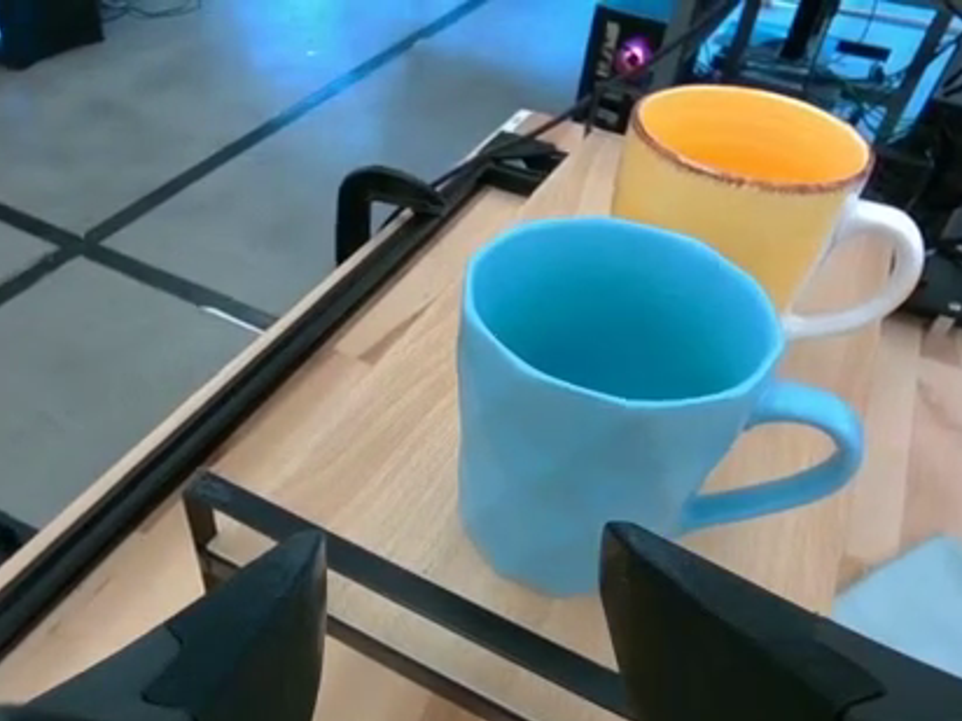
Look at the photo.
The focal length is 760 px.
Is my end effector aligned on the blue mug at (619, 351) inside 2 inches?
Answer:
No.
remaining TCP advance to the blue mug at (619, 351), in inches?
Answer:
Roughly 5.8 inches.
